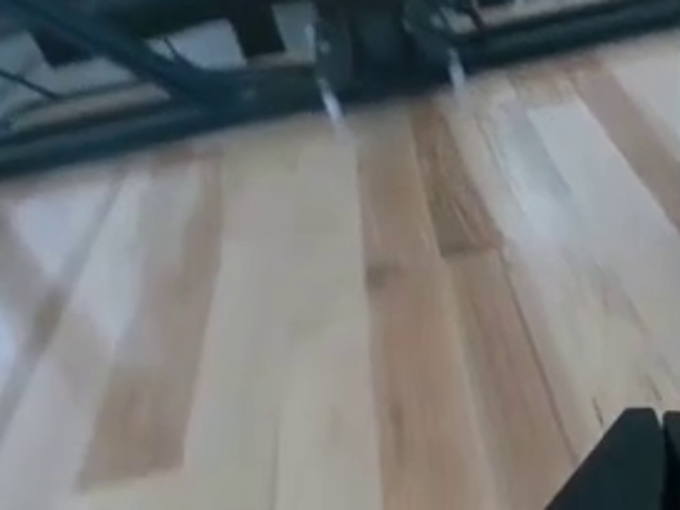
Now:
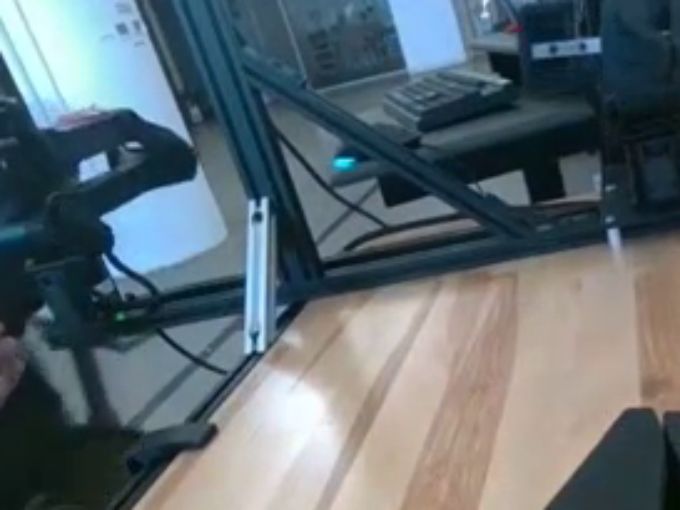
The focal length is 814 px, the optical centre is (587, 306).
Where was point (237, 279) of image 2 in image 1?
out of view
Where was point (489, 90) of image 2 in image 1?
out of view
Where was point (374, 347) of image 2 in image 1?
[48, 247]
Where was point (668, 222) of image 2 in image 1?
[390, 86]
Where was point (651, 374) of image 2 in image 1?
[377, 260]
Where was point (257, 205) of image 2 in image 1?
out of view
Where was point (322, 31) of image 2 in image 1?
out of view
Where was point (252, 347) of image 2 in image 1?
out of view
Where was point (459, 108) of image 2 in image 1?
out of view
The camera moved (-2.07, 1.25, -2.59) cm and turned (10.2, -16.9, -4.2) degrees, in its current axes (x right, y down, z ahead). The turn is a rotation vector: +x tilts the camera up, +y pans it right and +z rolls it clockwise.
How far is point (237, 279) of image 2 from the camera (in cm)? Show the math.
In image 1: out of view, so can't triangulate
Estimated depth ≈ 82.5 cm
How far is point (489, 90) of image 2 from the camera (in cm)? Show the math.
In image 1: out of view, so can't triangulate
Estimated depth ≈ 115.2 cm
